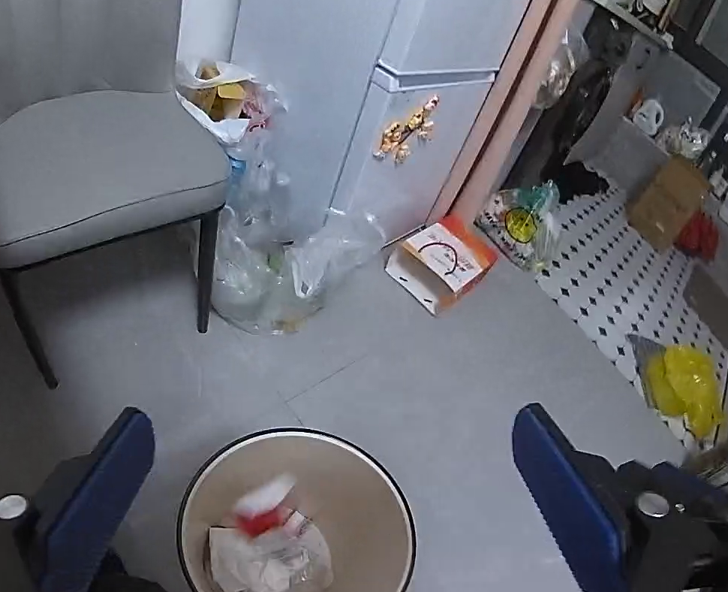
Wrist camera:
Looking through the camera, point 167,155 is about 26.9 in away.
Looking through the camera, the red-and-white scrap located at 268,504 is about 23.8 in away.
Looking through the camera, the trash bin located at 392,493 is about 18.7 in away.
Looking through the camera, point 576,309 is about 59.3 in away.
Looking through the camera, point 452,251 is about 51.1 in away.
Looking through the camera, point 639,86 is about 84.1 in away.
